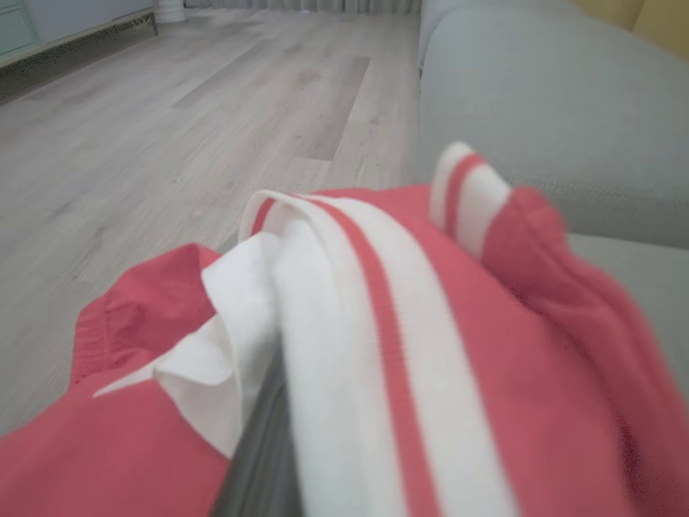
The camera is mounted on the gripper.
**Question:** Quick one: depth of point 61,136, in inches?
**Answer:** 47.2 in

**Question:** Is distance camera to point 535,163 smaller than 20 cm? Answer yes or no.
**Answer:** no

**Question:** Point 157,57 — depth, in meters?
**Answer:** 1.942 m

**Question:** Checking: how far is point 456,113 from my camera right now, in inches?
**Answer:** 24.0 in

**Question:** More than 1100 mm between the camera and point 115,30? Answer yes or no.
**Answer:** yes

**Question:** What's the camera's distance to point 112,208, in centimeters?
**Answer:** 89.6 cm

